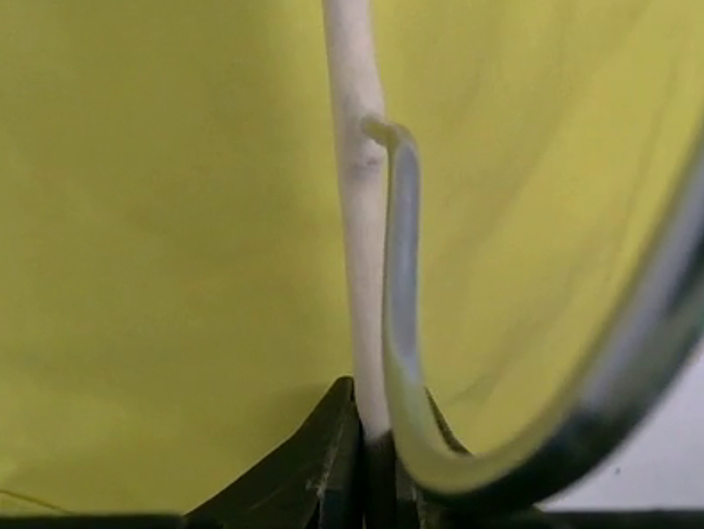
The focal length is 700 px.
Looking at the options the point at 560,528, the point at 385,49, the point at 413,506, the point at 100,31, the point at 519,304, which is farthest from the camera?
the point at 519,304

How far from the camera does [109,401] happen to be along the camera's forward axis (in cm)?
20.7

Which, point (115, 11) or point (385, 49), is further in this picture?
point (385, 49)

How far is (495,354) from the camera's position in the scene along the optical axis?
0.27 metres

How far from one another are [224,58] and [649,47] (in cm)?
16.3

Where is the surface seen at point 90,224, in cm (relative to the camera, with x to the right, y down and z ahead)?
(-7.1, -1.1, 19.9)

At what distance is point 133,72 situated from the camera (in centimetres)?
19.7

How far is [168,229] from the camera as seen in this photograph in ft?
0.67

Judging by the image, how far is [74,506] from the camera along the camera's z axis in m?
0.21

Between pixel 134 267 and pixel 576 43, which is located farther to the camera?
pixel 576 43

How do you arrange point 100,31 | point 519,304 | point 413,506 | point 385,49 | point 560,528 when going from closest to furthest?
1. point 560,528
2. point 413,506
3. point 100,31
4. point 385,49
5. point 519,304

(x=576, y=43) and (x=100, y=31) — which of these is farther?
(x=576, y=43)

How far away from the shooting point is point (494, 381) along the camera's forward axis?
0.27 m

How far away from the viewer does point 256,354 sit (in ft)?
0.71

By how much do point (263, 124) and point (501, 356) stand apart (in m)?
0.13

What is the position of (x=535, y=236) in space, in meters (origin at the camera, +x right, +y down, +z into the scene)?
(0.070, -0.010, 0.263)

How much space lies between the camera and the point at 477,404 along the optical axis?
0.26 m

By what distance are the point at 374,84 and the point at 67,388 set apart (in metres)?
0.13

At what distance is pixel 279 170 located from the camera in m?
0.21

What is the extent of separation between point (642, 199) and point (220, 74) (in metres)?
0.17

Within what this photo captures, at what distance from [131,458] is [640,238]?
0.21 m

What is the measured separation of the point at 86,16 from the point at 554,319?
18.9 cm

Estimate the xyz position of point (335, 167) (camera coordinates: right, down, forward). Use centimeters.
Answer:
(-0.5, -2.9, 21.4)
